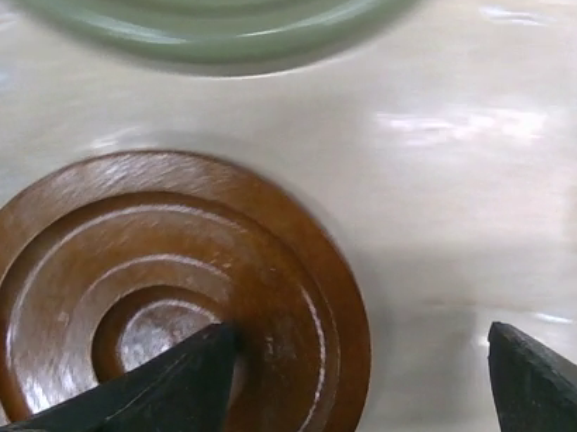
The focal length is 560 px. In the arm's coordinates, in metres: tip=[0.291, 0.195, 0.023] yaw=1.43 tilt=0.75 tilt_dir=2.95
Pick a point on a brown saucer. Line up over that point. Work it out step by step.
Brown saucer: pixel (124, 252)
Going straight down, the gripper lands at: (359, 334)
Gap right in the picture ≈ -0.062 m
Gap up in the picture ≈ 0.023 m
Picture right, in the arm's axes = (cos(yaw), sin(yaw)) = (cos(1.43), sin(1.43)) = (0.140, 0.990)
Picture up, in the arm's axes = (-sin(yaw), cos(yaw)) = (-0.990, 0.140)
Move = gap right · picture right + gap up · picture up = -0.062 · (0.140, 0.990) + 0.023 · (-0.990, 0.140) = (-0.031, -0.058) m
Goal = tip + move = (0.291, 0.195) + (-0.031, -0.058) = (0.260, 0.137) m
Distance to move = √((-0.031)² + (-0.058)²) = 0.066 m
Lined up already (within 0.02 m)? 0.066 ≥ 0.02, so no
